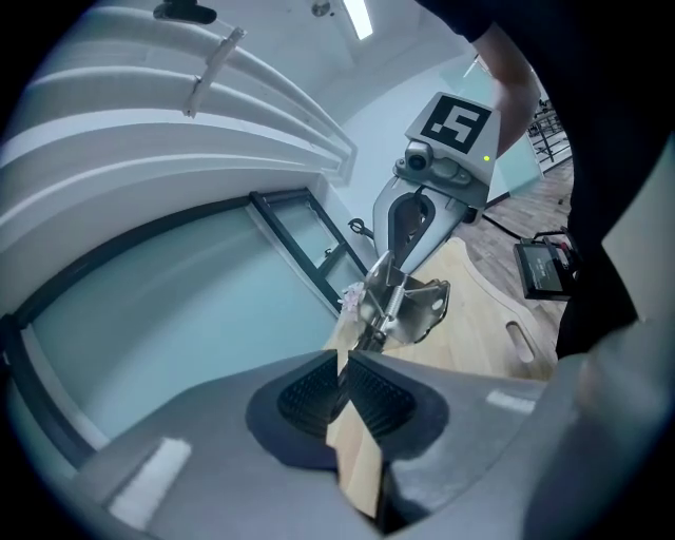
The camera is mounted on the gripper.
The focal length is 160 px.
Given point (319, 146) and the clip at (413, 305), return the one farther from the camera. Point (319, 146)
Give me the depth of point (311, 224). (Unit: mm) 1719mm
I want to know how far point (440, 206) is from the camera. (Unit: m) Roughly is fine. 0.13m
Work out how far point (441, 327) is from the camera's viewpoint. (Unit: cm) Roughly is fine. 41cm
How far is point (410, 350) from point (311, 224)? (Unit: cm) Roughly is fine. 159cm
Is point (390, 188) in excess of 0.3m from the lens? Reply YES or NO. NO
